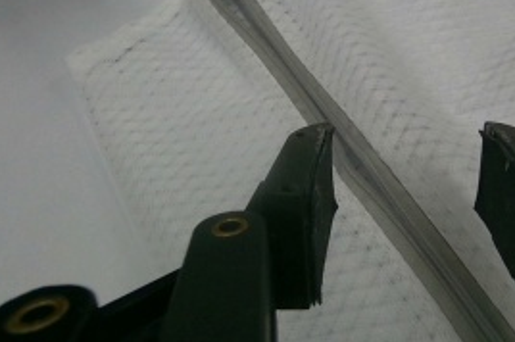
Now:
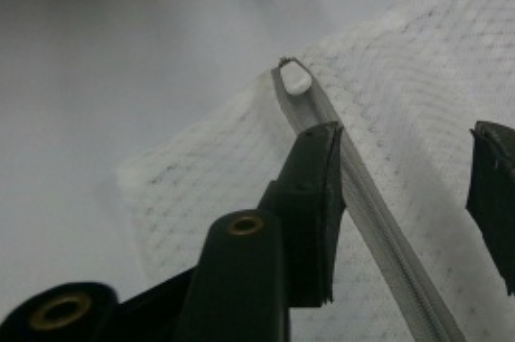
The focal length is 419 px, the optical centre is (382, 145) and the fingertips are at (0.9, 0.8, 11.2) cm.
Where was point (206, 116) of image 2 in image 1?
[142, 12]
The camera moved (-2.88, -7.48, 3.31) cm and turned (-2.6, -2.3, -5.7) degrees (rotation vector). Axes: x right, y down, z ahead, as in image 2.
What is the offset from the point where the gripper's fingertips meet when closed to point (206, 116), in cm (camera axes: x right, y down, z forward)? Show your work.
Match in image 1: (142, 12)
Lens distortion: small
Corrected for the turn = (142, 12) rotated by (2.6, 2.3, 5.7) degrees = (175, -29)
Shift in y = -29 - 116 = -145 px
Pixels from centre = -29 - 145 = -174 px
Depth = (focal length · move down - pixels from centre · move ahead) / shift = (419 · (-7.48) - (-174) · 3.31) / (-145) = (-3134.12 - (-575.94)) / (-145) = -2558.18 / (-145) = 17.6 cm
Right of the camera = (x - centre x) · depth / focal length = (206 - 382) · 17.6 / 419 = -7.4 cm
Down from the camera = (y - centre y) · depth / focal length = (116 - 145) · 17.6 / 419 = -1.2 cm
Offset = (right, down, depth) - fingertips = (-7.4, -1.2, 17.6) - (0.9, 0.8, 11.2) = (-8.3, -2.0, 6.4) cm
Between the fingers? no
